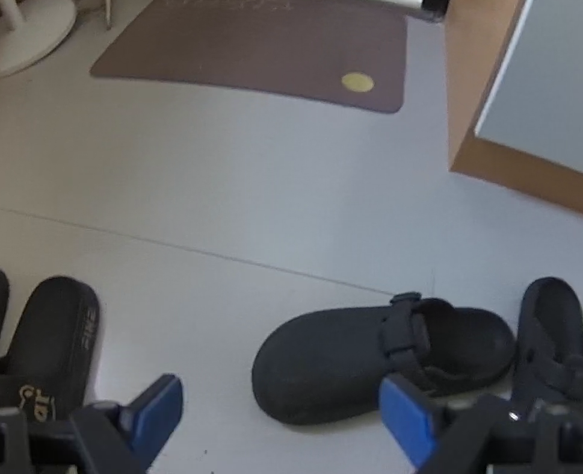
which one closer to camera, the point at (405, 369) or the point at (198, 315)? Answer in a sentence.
The point at (405, 369) sits closer.
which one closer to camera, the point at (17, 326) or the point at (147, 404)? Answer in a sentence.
The point at (147, 404) sits closer.
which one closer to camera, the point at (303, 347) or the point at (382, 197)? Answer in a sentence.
The point at (303, 347) sits closer.
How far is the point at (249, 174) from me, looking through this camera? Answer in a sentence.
It's 616 millimeters away.
